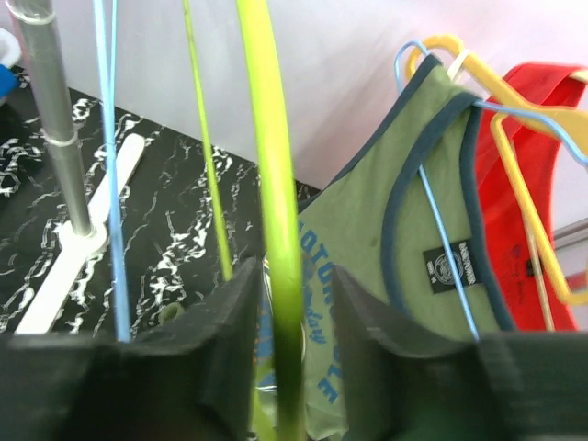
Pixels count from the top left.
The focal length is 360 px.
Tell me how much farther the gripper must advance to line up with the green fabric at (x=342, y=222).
roughly 18 cm
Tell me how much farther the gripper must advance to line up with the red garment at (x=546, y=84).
roughly 23 cm
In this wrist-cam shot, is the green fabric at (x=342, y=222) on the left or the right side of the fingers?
right
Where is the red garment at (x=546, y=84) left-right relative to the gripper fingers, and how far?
right by 23 cm
